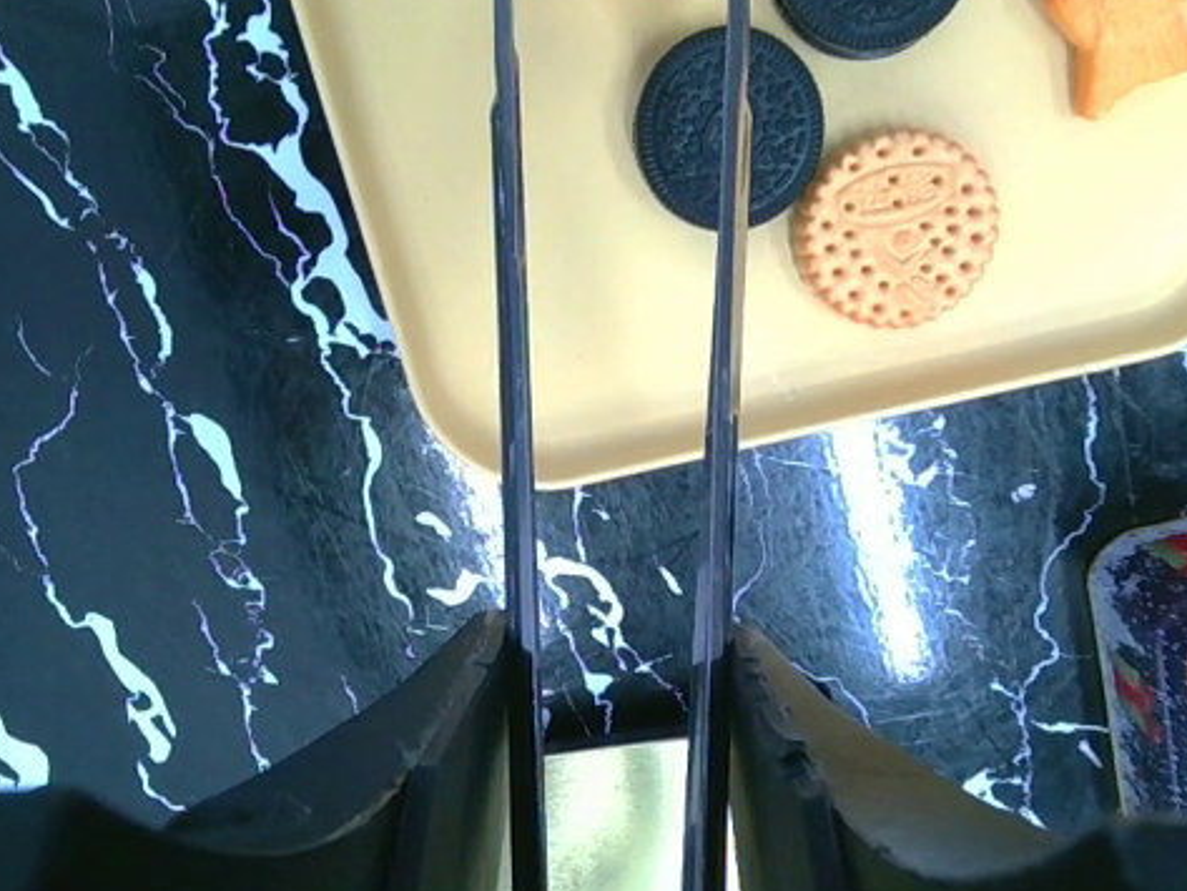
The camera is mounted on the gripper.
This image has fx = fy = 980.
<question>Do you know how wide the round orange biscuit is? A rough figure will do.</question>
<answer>5 cm</answer>
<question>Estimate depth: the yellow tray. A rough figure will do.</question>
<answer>25 cm</answer>
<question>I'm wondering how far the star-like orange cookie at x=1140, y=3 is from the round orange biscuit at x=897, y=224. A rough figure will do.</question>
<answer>7 cm</answer>
